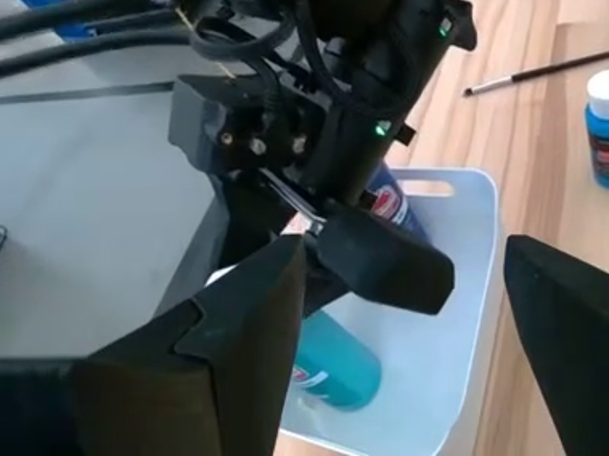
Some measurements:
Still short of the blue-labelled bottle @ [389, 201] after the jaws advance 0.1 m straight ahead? yes
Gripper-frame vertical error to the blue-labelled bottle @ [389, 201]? 0.086 m down
